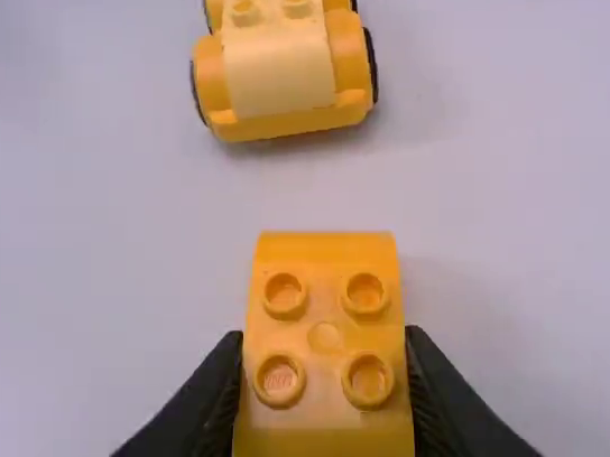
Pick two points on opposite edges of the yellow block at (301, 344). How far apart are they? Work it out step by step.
Actual size: about 3.1 cm
Edge pixels: (243, 344), (404, 344)
Apparent size = 404 - 243 = 161 px
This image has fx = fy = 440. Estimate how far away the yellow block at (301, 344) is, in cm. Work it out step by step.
Depth = focal length * actual size / apparent size = 440 * 3.1 / 161 = 8.5 cm
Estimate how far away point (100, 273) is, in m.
0.14
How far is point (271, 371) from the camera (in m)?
0.08
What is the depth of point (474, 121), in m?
0.15
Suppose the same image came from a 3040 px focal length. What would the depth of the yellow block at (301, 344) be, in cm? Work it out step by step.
Depth = focal length * actual size / apparent size = 3040 * 3.1 / 161 = 58.5 cm
